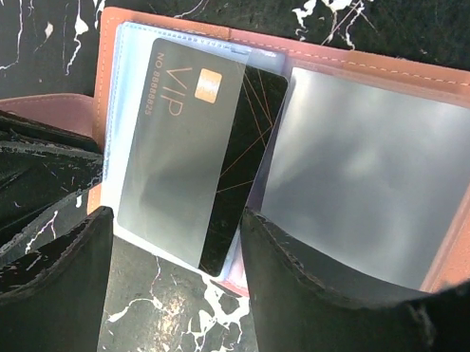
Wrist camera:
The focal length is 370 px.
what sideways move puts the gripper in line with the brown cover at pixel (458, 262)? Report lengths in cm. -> 8.9 centimetres to the right or so.
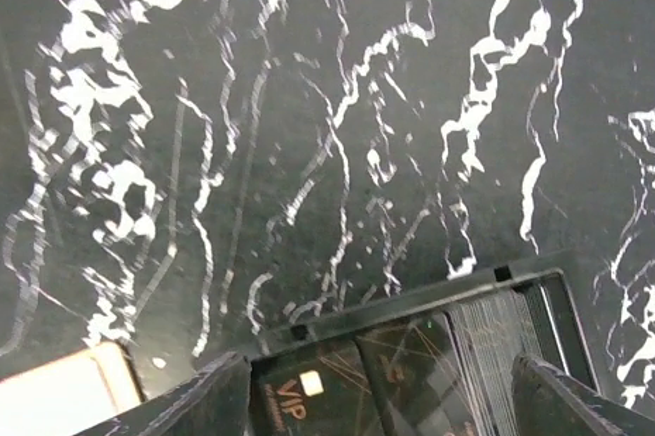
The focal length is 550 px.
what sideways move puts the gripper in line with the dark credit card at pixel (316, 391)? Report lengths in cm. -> 3.6 centimetres to the left or so.
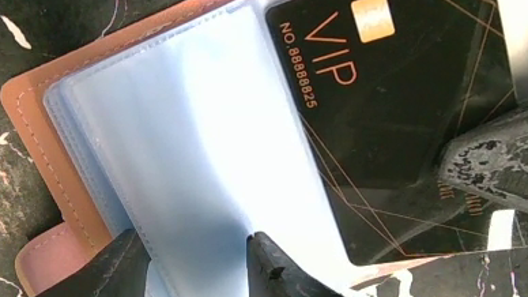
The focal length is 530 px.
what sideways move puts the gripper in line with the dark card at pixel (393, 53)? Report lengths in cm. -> 5.3 centimetres to the right or so.
